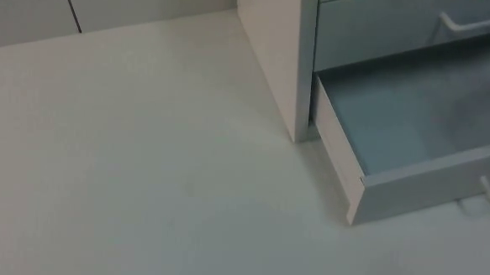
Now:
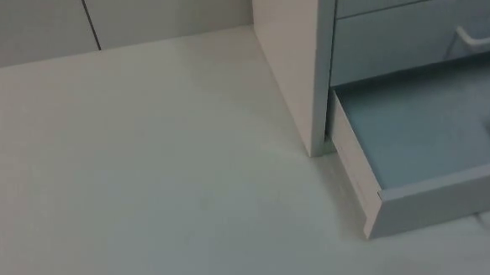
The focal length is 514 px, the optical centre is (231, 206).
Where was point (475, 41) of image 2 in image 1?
[458, 27]
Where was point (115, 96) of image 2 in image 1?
[96, 81]
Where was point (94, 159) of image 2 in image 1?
[75, 145]
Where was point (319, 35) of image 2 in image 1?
[303, 19]
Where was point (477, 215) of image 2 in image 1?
[459, 201]
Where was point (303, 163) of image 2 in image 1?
[287, 150]
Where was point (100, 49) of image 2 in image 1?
[80, 32]
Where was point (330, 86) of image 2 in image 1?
[314, 72]
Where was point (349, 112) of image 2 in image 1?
[333, 98]
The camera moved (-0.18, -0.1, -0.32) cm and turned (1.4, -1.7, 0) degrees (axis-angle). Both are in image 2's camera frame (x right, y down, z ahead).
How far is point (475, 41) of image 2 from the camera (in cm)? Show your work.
In image 1: (458, 27)
Lens distortion: small
With the camera's turn undone = (458, 27) rotated by (-1.4, 1.7, 0) degrees = (475, 39)
Shift in y = 39 - 41 = -2 px, too small to triangulate
Depth by eye ≈ 48.3 cm
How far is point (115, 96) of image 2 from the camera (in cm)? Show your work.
In image 1: (96, 81)
Lens distortion: small
With the camera's turn undone = (96, 81) rotated by (-1.4, 1.7, 0) degrees = (113, 95)
Shift in x = 113 - 115 = -2 px, too small to triangulate
Depth by eye ≈ 68.4 cm
